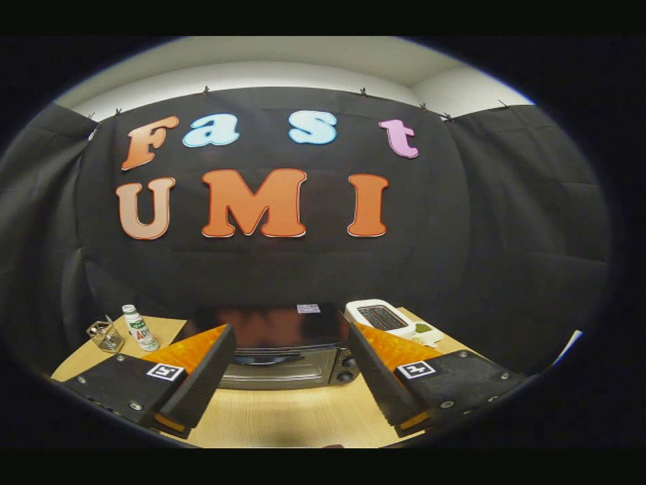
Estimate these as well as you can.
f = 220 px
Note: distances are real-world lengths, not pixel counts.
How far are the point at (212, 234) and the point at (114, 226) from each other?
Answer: Around 20.1 inches.
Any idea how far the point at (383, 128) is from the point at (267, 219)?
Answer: That's roughly 26.8 inches.
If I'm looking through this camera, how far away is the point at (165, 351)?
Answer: Its depth is about 3.3 inches.
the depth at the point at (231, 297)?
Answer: Looks like 30.7 inches.
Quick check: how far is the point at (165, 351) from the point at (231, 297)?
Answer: approx 30.1 inches
